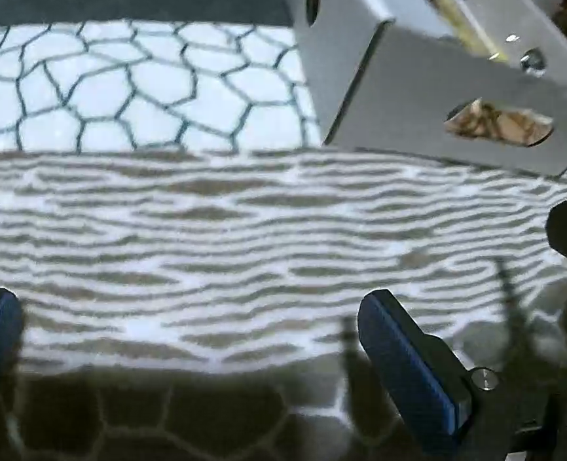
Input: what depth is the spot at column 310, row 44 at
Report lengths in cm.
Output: Roughly 19.0 cm.
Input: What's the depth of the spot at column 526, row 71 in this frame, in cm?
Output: It's about 14.3 cm away.
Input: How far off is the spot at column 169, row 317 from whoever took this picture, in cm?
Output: 12.0 cm or so.
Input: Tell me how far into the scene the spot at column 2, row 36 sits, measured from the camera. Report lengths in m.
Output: The depth is 0.156 m.
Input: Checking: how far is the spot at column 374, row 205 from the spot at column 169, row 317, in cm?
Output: The distance is about 9.4 cm.
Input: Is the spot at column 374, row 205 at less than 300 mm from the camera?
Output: yes
